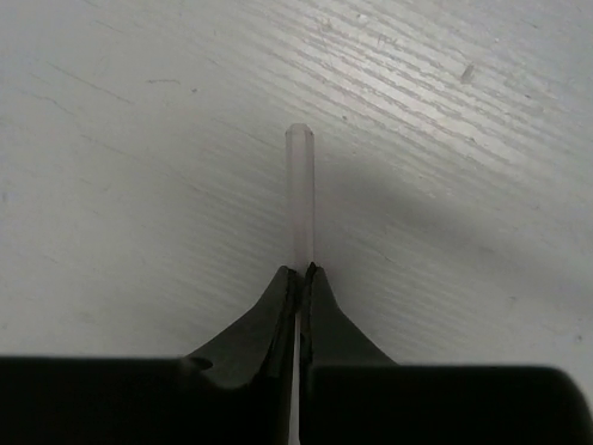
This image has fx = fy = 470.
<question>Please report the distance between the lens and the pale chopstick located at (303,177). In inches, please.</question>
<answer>5.7</answer>
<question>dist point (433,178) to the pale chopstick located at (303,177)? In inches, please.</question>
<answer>1.6</answer>
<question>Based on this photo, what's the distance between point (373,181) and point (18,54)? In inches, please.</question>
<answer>4.6</answer>
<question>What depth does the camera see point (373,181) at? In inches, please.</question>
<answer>5.6</answer>
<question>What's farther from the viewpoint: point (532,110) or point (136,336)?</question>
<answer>point (136,336)</answer>
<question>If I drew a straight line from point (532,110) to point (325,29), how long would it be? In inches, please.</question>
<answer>2.6</answer>
